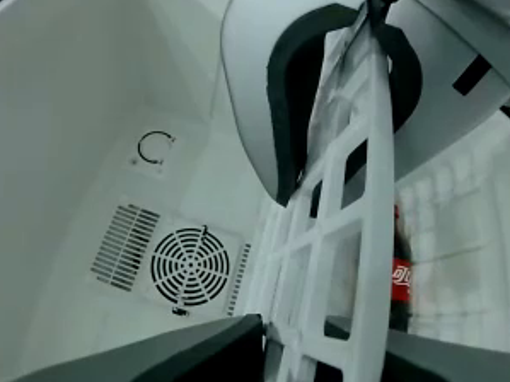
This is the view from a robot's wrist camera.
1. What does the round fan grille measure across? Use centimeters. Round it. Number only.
8
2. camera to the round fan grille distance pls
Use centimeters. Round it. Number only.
25
